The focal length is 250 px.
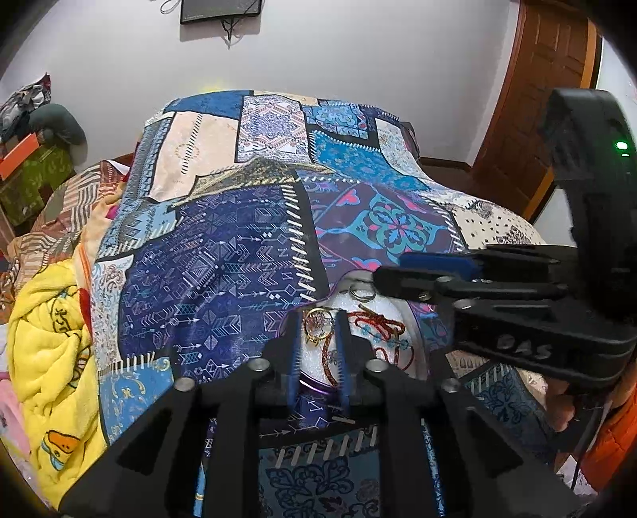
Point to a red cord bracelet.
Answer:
(374, 323)

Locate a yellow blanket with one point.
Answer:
(47, 350)

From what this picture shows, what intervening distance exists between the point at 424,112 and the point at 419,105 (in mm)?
77

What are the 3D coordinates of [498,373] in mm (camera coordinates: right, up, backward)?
(167, -109, -164)

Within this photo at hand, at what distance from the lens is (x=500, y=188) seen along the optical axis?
1544mm

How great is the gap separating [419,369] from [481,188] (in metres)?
2.241

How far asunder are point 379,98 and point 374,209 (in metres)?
1.460

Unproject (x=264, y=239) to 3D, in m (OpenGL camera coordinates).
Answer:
(-0.051, 0.016, -0.225)

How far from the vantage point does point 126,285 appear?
197 millimetres

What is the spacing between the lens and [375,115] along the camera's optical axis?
674mm

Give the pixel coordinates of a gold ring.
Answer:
(317, 323)

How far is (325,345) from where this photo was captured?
14.9cm

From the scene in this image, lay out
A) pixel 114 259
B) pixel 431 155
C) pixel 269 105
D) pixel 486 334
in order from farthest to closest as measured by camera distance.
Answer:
pixel 431 155 > pixel 269 105 > pixel 114 259 > pixel 486 334

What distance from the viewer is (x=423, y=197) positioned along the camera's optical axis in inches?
13.30

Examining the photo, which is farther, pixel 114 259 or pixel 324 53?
pixel 324 53

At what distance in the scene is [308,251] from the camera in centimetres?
22.8

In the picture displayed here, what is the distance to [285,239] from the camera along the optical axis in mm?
230

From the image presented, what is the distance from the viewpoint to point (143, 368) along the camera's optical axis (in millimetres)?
152

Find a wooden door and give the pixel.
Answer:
(537, 111)

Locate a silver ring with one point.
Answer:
[361, 293]

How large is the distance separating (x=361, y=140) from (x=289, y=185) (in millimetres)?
453

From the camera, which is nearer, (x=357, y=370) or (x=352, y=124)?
(x=357, y=370)
